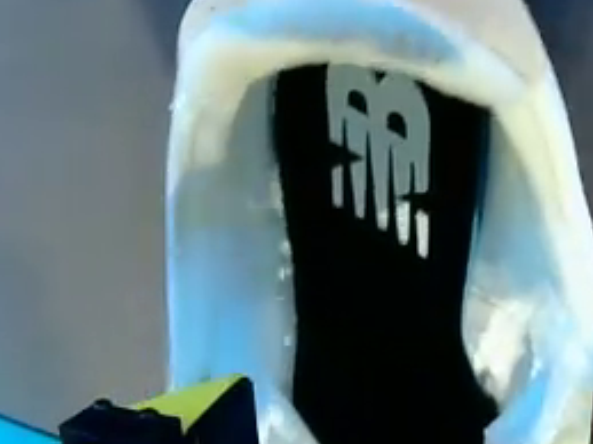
Is pixel column 49, row 268 nearer to the camera than pixel column 81, row 120, or the other way round?

Pixel column 81, row 120

Find the distance between pixel column 49, row 268 and pixel column 557, row 46.

25.9 cm

In three-dimensional space, how far apart are pixel column 88, row 69 and pixel column 81, row 120?

2.2 cm

please estimate depth for pixel column 557, row 46

14.7 cm

Estimate how far from the lens pixel column 230, row 440 is.

10.1 cm

